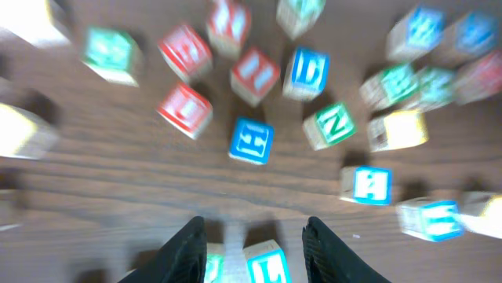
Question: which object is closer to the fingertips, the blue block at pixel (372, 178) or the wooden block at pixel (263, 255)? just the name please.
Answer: The wooden block

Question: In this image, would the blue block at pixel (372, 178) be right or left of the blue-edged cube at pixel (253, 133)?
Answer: Right

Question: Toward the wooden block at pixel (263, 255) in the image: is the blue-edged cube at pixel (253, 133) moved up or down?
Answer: Down

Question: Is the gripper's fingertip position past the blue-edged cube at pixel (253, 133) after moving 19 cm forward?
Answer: Yes

